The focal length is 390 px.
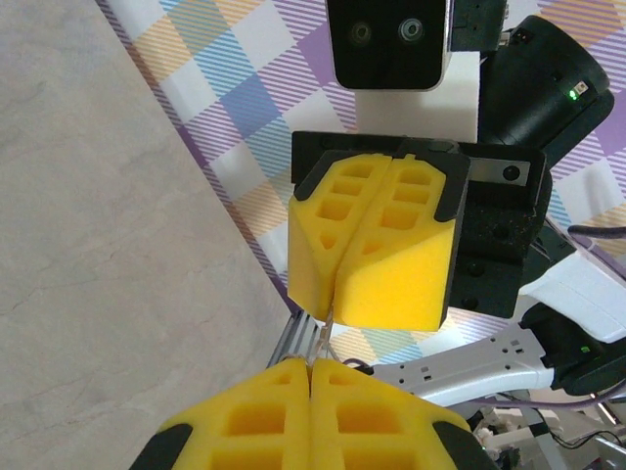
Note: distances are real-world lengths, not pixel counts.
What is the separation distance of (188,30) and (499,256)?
733mm

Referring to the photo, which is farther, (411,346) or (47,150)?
(411,346)

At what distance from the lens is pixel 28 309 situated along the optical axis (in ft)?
0.992

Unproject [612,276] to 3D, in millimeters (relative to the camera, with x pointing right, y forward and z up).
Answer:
(251, 313, -33)

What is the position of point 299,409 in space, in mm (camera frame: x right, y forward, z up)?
(-1, 68, -31)

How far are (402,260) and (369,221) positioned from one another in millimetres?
15

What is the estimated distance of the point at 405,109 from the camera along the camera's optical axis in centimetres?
15.7

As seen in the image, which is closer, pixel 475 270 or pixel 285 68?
pixel 475 270

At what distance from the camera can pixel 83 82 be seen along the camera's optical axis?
1.663 ft

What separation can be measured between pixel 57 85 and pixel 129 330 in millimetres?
312

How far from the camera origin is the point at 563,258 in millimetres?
276

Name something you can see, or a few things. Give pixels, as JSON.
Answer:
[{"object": "key", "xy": [324, 338]}]

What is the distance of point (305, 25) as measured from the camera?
2.186 ft

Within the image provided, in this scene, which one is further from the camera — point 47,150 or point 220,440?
point 47,150

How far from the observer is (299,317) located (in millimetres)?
755

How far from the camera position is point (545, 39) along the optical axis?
0.609 feet

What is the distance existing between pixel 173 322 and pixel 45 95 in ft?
0.975

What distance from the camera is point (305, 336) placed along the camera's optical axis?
73.6cm
